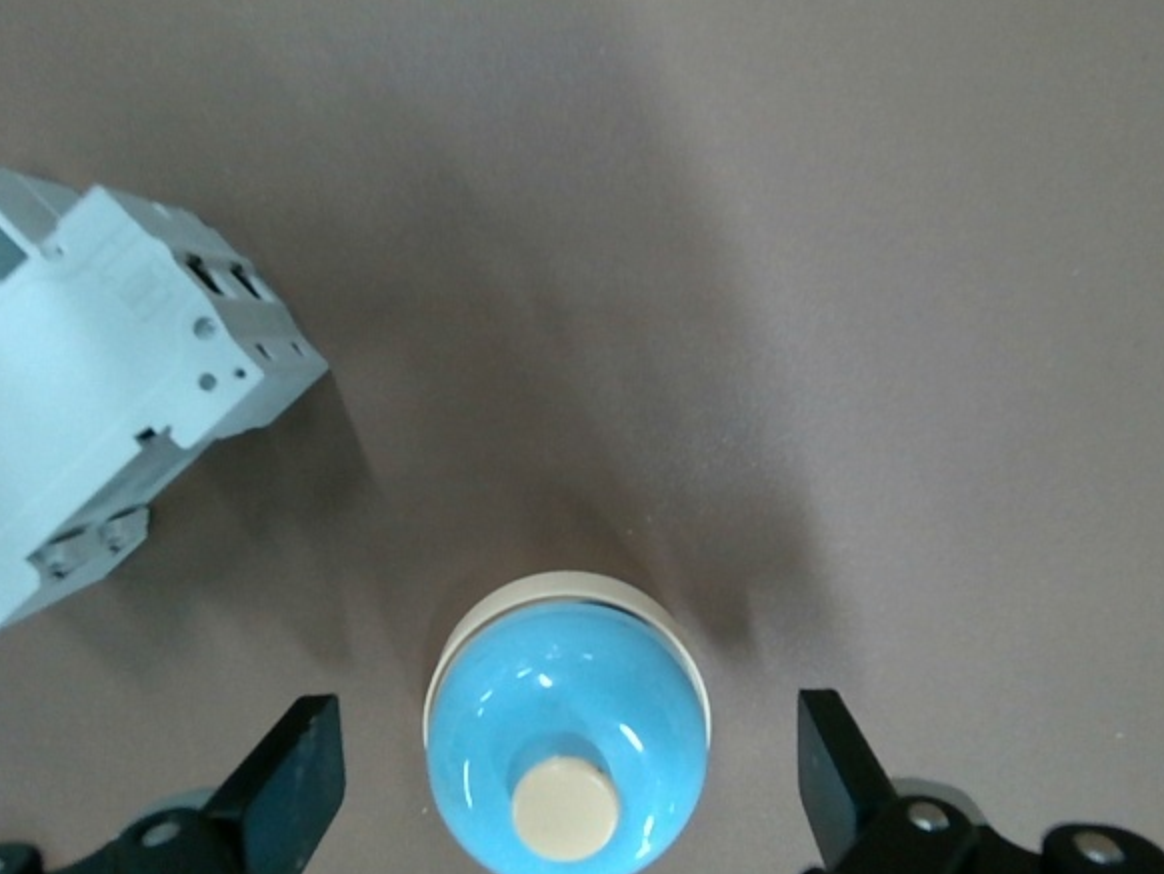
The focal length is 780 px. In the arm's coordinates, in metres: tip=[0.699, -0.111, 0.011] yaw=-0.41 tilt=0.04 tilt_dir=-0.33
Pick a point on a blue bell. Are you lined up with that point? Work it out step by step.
Blue bell: pixel (565, 737)
Going straight down, the gripper lands at: (569, 704)
Gap right in the picture ≈ -0.002 m
Gap up in the picture ≈ 0.004 m
Picture right, in the arm's axes = (cos(yaw), sin(yaw)) = (cos(-0.41), sin(-0.41)) = (0.917, -0.399)
Picture up, in the arm's axes = (-sin(yaw), cos(yaw)) = (0.399, 0.917)
Move = gap right · picture right + gap up · picture up = -0.002 · (0.917, -0.399) + 0.004 · (0.399, 0.917) = (0.000, 0.004) m
Target = tip + move = (0.699, -0.111) + (0.000, 0.004) = (0.699, -0.107) m
Length of the move = √(0.000² + 0.004²) = 0.004 m
Lined up (within 0.02 m)? 0.004 < 0.02, so yes
